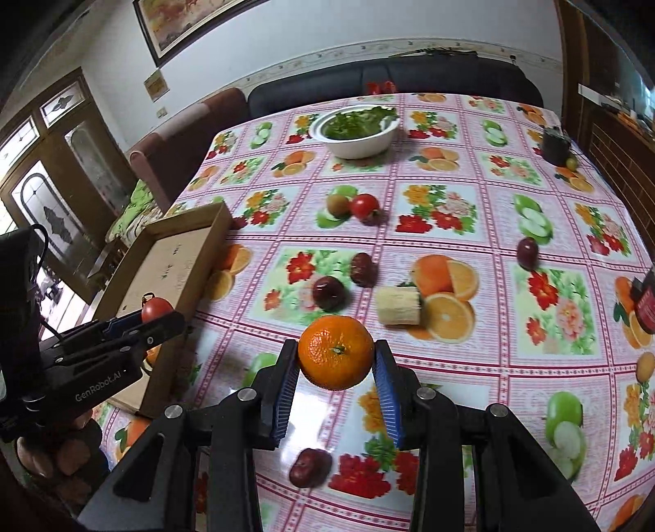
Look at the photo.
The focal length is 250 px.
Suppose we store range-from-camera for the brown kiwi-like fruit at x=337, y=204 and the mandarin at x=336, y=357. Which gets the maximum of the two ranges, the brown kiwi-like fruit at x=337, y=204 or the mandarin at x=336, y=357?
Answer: the brown kiwi-like fruit
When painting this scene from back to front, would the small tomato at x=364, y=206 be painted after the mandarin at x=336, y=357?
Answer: no
